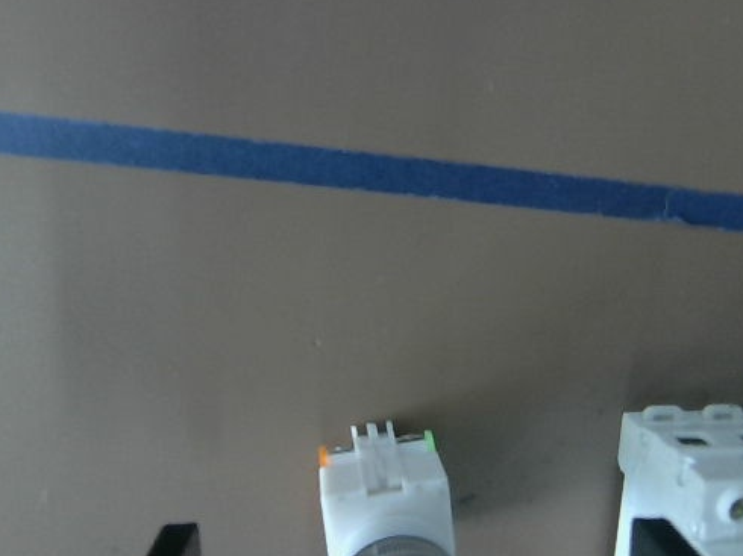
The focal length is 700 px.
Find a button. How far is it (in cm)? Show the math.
Location: (388, 547)
Edges: (327, 548), (454, 528)
Apparent span = sqrt((454 - 327)^2 + (548 - 528)^2) = 129 px
Actual span ≈ 2.9 cm
Distance = focal length * actual span / apparent span = 700 * 2.9 / 129 = 15.7 cm
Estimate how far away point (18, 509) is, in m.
0.189
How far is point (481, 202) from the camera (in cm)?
18.0
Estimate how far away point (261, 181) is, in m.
0.173
